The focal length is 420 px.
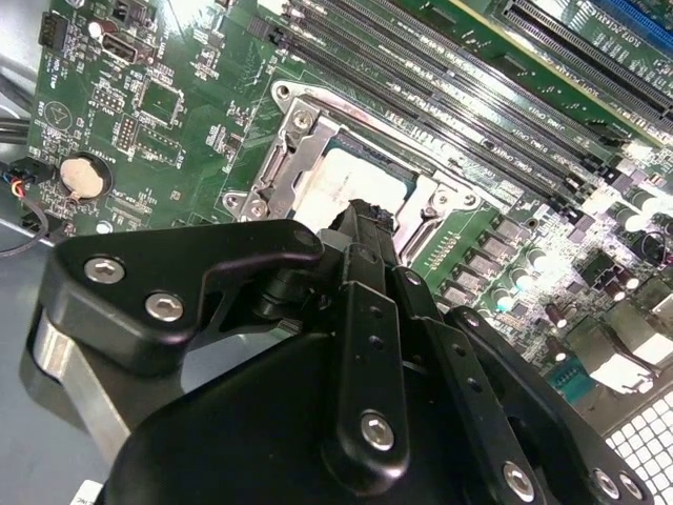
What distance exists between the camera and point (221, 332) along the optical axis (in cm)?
9.8

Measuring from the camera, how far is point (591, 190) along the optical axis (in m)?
0.167

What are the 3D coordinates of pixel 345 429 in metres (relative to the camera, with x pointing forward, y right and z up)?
(0.060, 0.002, -0.026)

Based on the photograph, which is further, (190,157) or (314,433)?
(190,157)

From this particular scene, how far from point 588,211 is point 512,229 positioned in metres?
0.030

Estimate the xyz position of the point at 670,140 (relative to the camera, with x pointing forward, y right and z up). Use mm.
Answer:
(169, 138, 45)

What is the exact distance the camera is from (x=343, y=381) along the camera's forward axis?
6.9 cm

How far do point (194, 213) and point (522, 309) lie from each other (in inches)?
6.73

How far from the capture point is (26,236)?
0.668 feet

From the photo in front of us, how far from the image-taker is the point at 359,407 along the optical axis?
0.065m

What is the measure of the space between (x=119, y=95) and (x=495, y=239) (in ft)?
0.582

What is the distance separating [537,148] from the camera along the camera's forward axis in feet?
0.567

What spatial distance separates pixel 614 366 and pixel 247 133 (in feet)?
0.646

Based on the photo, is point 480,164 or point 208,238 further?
point 480,164

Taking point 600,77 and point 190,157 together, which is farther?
point 190,157

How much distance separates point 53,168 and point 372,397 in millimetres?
198

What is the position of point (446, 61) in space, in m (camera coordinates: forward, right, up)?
(0.160, 0.043, 0.073)

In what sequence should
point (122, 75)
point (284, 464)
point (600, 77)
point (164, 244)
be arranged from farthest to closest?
point (122, 75) → point (600, 77) → point (164, 244) → point (284, 464)

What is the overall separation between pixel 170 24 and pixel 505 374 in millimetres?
172

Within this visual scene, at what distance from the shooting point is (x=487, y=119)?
17.0 centimetres

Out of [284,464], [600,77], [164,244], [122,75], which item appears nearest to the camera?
[284,464]

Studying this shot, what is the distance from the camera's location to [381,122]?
173mm

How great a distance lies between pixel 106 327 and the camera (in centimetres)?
6.5
